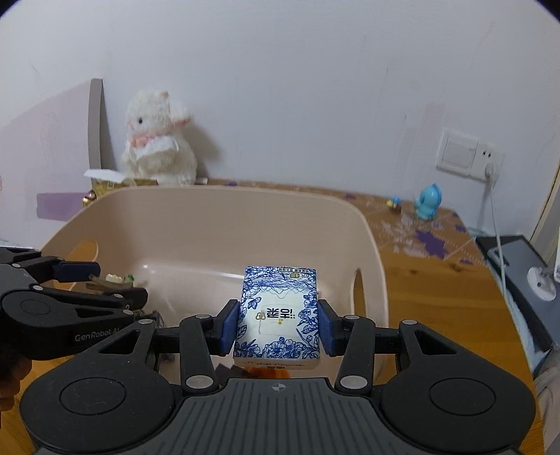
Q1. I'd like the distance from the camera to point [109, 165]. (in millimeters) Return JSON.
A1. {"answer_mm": 572}

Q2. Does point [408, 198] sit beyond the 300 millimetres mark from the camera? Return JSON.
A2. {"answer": true}

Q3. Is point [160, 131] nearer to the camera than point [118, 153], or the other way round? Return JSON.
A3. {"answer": "point [160, 131]"}

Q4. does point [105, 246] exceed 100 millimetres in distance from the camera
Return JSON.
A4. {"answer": true}

